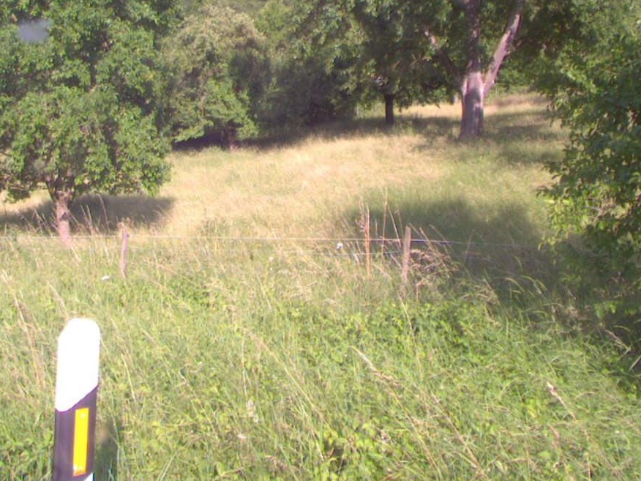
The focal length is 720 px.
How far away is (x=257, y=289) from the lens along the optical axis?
679cm

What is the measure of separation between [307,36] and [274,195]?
8941 mm

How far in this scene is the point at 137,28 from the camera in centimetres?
1538

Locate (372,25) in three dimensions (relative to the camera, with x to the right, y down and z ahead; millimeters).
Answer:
(2073, -8415, 29371)

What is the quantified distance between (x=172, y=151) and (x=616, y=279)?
38.5 ft

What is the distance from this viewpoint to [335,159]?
1109 inches

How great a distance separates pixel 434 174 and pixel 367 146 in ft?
32.3

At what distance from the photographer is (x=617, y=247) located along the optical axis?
563cm

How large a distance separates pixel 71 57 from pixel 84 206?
1082cm

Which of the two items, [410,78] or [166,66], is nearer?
[166,66]

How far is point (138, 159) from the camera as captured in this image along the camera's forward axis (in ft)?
43.7

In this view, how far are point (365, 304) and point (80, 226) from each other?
1198cm

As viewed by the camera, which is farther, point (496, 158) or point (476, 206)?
point (496, 158)

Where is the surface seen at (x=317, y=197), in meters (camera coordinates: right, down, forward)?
(-0.12, -1.12, 19.60)

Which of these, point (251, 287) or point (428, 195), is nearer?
point (251, 287)

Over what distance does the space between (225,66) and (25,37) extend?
2242 cm

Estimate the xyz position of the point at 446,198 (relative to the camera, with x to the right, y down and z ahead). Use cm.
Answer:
(266, -89, 1619)

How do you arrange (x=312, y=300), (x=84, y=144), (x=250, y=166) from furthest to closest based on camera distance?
(x=250, y=166) → (x=84, y=144) → (x=312, y=300)

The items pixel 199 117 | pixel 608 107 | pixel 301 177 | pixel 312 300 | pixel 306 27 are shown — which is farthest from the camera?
pixel 199 117

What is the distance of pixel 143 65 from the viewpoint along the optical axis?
13.2m

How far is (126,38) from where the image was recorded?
44.0 feet

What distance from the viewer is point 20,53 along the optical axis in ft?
39.8

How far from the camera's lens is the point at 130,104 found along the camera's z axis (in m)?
13.8
